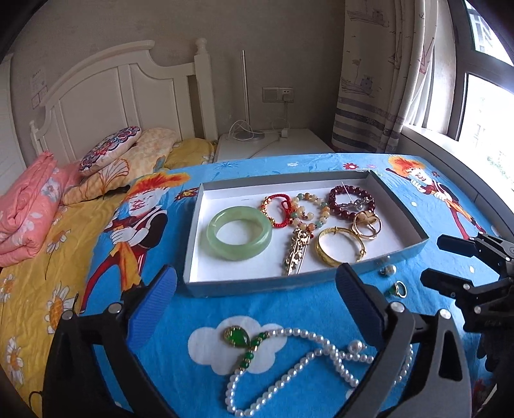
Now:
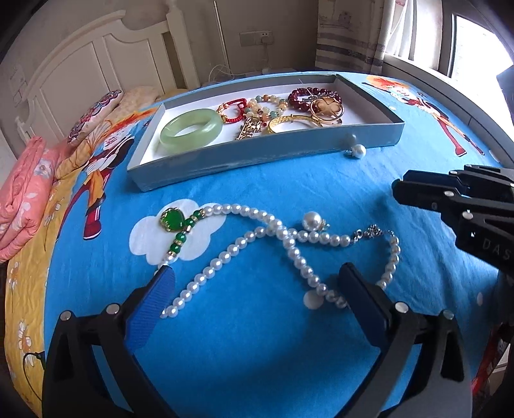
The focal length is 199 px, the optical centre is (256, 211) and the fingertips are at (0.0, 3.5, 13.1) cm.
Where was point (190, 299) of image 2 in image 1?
[265, 404]
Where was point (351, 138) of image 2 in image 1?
[386, 258]
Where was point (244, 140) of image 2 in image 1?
[302, 272]
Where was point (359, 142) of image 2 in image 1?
[392, 261]
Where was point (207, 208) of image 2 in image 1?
[271, 331]
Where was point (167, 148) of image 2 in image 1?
[217, 251]
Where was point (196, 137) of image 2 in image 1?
[250, 249]
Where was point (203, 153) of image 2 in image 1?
[264, 280]
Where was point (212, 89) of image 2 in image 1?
[254, 178]
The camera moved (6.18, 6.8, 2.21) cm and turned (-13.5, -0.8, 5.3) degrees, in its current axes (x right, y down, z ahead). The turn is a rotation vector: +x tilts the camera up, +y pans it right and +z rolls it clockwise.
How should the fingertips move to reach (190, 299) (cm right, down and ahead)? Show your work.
In image 1: (265, 404)
Lens distortion: too large to triangulate
Depth by eye ≈ 11.4 cm
Right of the camera ≈ -4.2 cm
Down from the camera ≈ 5.6 cm
From the fingertips = (right, down, depth) - fingertips = (-4.2, 5.6, 11.4) - (0.0, 3.5, 13.1) = (-4.2, 2.1, -1.7) cm
Between the fingers? maybe
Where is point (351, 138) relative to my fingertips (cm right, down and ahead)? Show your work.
In image 1: (386, 258)
Lens distortion: too large to triangulate
Depth by eye ≈ 16.6 cm
Right of the camera ≈ 9.2 cm
Down from the camera ≈ -7.1 cm
From the fingertips = (right, down, depth) - fingertips = (9.2, -7.1, 16.6) - (0.0, 3.5, 13.1) = (9.2, -10.6, 3.5) cm
Between the fingers? no
